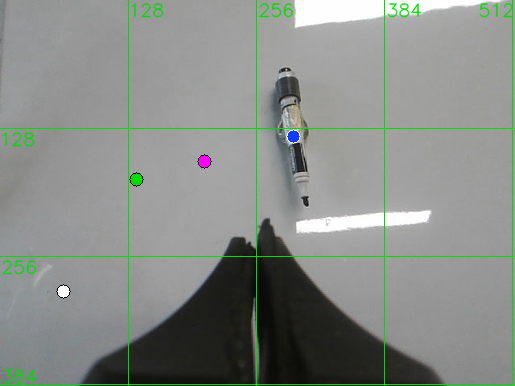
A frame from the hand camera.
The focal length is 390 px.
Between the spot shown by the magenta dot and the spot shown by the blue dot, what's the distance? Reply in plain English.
It comes to 92 mm.

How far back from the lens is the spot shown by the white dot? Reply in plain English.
369 mm from the camera.

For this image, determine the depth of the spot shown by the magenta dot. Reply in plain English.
About 392 mm from the camera.

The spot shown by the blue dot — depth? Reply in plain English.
Depth: 368 mm.

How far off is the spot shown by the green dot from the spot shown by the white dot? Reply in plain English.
roughly 121 mm

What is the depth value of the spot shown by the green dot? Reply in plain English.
Around 390 mm.

